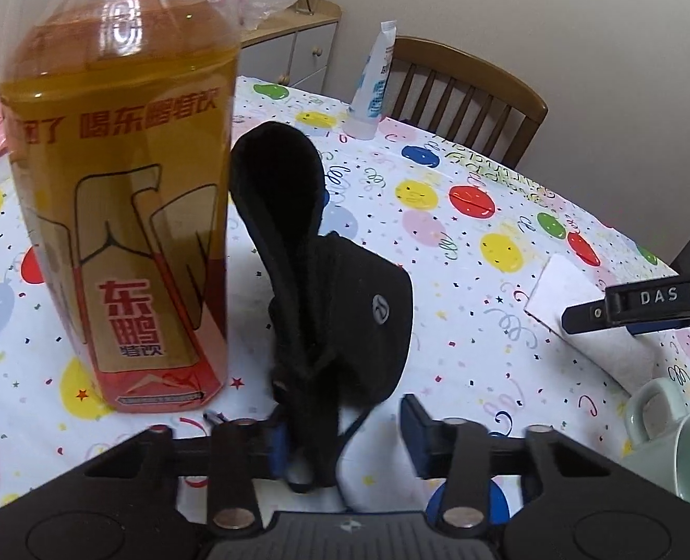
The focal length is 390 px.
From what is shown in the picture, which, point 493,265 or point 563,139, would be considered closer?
point 493,265

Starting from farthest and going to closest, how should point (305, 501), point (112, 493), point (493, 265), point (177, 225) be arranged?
1. point (493, 265)
2. point (305, 501)
3. point (177, 225)
4. point (112, 493)

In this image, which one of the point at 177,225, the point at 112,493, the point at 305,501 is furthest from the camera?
the point at 305,501

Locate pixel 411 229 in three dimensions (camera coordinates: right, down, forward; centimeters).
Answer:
(4.8, -3.7, 28.3)

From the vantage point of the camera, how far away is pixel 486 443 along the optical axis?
0.281 feet

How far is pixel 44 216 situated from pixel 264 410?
0.408 feet

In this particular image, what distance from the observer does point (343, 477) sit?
0.151 meters

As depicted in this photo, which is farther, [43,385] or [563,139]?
[563,139]

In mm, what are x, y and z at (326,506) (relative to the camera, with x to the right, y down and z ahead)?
(-8, 92, 141)

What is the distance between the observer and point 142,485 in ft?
0.199

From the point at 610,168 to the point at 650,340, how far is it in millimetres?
913

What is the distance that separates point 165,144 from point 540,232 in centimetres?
33.7

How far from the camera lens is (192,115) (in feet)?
0.253

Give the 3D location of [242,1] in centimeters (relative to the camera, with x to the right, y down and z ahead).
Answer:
(-17.1, -47.3, 51.7)

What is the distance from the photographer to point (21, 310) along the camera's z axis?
16.3 centimetres

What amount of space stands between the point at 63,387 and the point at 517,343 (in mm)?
258

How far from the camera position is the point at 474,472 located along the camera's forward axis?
0.072 metres

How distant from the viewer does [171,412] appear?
15.0cm

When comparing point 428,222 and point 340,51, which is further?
point 340,51

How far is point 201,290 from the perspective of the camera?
114 mm

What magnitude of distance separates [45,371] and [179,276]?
0.385 ft

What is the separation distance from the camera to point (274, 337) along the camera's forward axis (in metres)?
0.195

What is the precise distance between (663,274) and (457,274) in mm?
341
